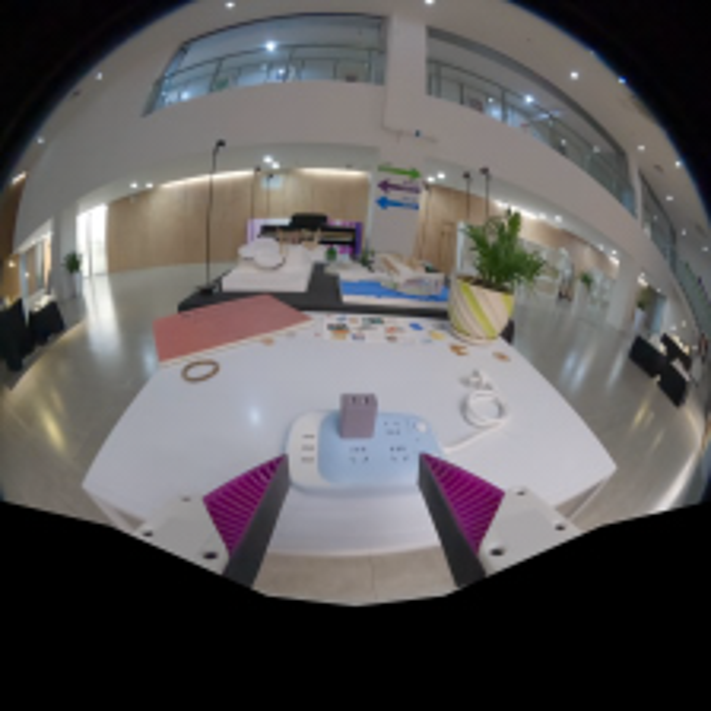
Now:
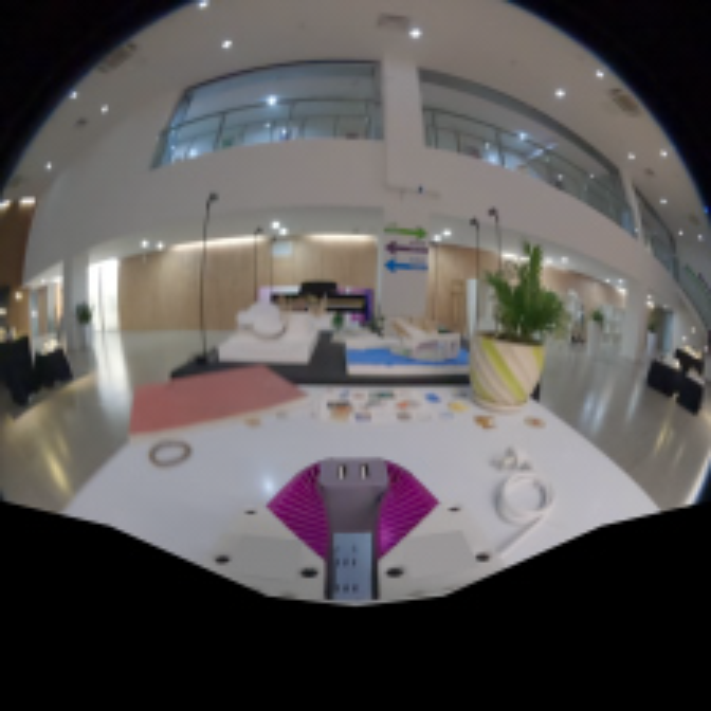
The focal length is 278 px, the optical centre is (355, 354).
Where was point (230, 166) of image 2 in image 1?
[225, 107]
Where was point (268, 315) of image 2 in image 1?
[268, 249]
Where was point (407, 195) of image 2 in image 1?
[404, 137]
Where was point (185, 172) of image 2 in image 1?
[179, 115]
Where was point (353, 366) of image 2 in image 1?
[347, 296]
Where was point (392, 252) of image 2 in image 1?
[384, 189]
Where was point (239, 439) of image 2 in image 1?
[259, 354]
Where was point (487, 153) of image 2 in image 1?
[490, 107]
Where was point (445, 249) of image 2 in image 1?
[439, 190]
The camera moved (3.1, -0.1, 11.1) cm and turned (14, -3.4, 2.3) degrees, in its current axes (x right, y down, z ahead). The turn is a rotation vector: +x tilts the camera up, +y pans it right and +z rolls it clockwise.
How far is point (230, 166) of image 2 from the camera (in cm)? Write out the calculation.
In image 1: (225, 107)
Lens distortion: too large to triangulate
Estimated depth ≈ 313.8 cm
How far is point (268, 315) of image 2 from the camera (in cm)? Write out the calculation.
In image 1: (268, 249)
Lens distortion: too large to triangulate
Estimated depth ≈ 103.4 cm
